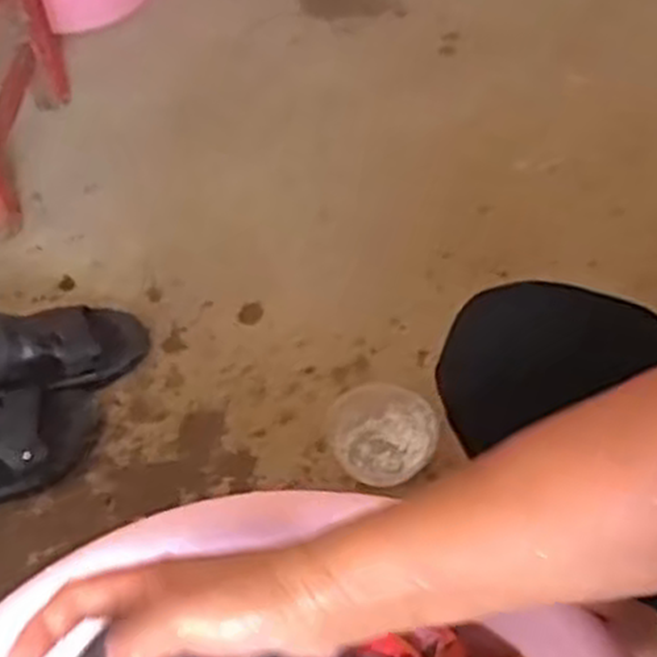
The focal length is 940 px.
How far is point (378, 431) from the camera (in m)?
0.964
